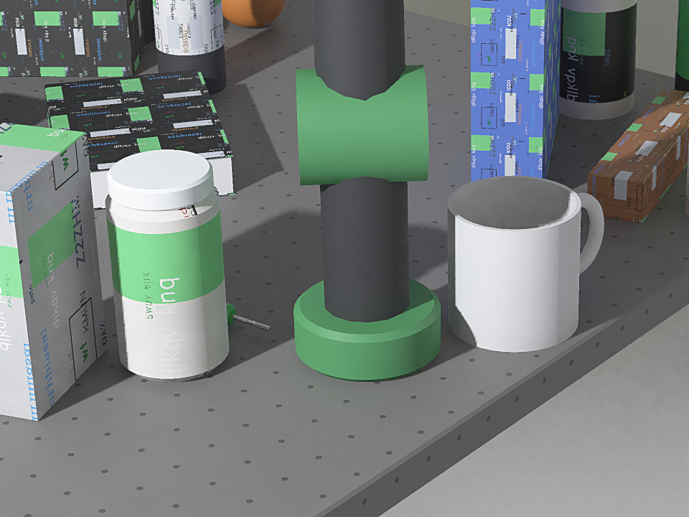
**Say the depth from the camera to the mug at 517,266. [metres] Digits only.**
1.26

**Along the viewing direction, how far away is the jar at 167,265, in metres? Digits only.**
1.22

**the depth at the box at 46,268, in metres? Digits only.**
1.21

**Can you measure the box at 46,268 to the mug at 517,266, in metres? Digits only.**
0.30

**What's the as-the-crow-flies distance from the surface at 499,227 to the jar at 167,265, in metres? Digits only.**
0.25

